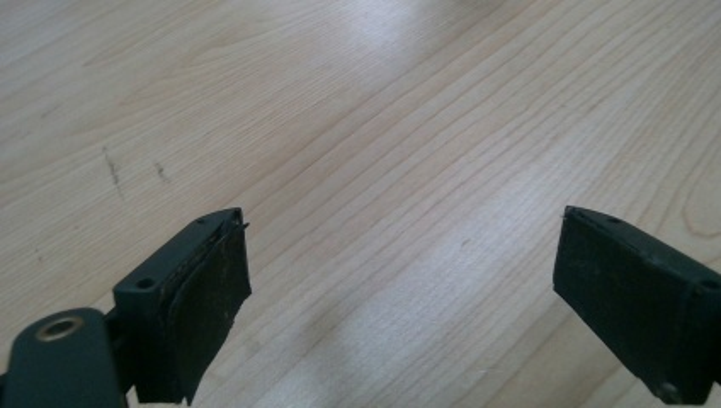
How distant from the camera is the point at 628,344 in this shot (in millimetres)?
75

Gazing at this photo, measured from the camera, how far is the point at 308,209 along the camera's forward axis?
0.16m

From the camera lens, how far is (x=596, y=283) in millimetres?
82

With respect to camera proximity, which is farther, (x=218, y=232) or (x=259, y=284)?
(x=259, y=284)

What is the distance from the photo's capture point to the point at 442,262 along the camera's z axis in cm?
13.6

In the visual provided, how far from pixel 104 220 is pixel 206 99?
79mm

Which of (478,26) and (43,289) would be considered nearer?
(43,289)

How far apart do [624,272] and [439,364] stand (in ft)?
0.21

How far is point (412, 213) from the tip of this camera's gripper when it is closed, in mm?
36

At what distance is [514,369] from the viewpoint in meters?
0.12

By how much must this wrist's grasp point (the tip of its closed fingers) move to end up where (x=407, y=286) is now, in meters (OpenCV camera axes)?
(0.007, 0.022, 0.020)

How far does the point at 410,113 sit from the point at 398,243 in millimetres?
66

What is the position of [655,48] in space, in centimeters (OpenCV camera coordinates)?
(13.5, -7.1, 16.8)

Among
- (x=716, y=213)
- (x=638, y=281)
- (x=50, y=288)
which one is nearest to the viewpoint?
(x=638, y=281)

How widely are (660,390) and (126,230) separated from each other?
0.620 ft

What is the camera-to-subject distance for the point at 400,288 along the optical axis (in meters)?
0.13

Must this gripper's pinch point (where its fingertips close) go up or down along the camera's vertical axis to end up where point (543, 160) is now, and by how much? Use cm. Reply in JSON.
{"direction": "up", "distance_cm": 2.5}

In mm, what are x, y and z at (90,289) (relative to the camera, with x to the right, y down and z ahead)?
(-113, 36, 153)

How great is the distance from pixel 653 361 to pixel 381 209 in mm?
98

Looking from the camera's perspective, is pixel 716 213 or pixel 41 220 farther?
pixel 41 220

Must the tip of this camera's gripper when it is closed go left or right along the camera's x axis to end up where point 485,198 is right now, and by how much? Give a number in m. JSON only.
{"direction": "right", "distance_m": 0.040}

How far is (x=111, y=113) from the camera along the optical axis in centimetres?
20.6

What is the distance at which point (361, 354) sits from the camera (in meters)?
0.12

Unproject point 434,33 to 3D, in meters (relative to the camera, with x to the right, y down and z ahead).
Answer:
(0.039, -0.091, 0.195)

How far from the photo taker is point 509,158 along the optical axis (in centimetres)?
15.2

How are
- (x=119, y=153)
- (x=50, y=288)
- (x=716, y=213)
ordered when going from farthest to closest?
(x=119, y=153)
(x=50, y=288)
(x=716, y=213)

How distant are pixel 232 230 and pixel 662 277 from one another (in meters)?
0.09
